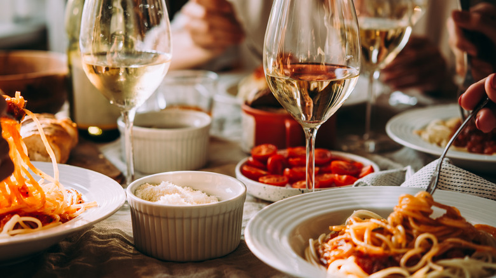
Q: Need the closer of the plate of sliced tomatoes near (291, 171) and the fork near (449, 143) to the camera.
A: The fork
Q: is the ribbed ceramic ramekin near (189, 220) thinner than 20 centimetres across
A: Yes
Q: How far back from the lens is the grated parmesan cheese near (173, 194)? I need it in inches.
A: 27.2 inches
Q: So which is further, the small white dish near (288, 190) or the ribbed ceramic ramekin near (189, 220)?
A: The small white dish
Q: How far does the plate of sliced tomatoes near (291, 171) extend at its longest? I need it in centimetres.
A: 14.9 centimetres
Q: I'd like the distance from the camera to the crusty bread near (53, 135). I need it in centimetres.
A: 88.0 centimetres
